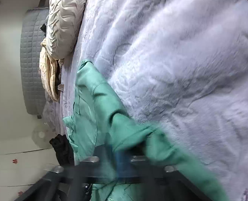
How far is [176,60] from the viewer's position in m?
0.079

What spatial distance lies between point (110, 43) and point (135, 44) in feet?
0.153

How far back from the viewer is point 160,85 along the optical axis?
0.308 ft

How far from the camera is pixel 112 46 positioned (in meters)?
0.146

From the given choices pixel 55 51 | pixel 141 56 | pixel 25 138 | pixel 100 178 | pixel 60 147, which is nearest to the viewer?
pixel 100 178

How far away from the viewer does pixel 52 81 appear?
21.11 inches

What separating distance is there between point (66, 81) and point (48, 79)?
23.9 cm

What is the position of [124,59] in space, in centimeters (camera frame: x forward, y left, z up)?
(13.6, -0.1, 5.0)

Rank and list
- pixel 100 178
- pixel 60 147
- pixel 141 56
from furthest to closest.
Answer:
pixel 60 147 → pixel 141 56 → pixel 100 178

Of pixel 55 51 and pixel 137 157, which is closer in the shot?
pixel 137 157

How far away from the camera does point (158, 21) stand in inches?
3.41

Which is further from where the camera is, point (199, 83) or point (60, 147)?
point (60, 147)

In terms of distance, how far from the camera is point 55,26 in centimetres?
26.1

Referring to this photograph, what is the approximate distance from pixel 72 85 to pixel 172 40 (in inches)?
13.46

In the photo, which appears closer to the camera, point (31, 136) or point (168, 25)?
point (168, 25)

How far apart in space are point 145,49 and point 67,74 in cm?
39.1

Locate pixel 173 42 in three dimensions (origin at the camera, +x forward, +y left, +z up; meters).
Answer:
(0.079, -0.041, 0.047)

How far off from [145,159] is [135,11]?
150 millimetres

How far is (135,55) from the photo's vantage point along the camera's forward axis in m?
0.119

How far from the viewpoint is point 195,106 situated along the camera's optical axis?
76 mm

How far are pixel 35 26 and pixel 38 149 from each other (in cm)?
207.1

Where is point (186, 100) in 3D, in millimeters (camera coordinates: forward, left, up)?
(82, -49, 0)

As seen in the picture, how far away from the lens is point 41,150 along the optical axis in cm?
162.7
